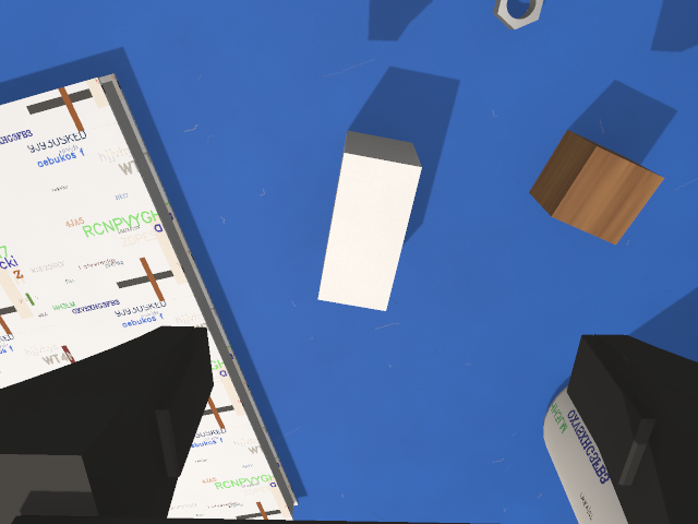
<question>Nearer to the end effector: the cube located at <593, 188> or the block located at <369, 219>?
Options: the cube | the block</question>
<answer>the block</answer>
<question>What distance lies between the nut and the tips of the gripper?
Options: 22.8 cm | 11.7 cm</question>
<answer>11.7 cm</answer>
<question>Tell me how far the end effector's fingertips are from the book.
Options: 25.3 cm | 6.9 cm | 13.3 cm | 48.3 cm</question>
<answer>13.3 cm</answer>
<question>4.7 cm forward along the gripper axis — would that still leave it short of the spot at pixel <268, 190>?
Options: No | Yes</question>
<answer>Yes</answer>
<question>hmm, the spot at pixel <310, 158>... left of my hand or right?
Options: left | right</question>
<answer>left</answer>
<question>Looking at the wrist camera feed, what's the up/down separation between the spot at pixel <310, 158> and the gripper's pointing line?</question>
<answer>up by 1.8 cm</answer>
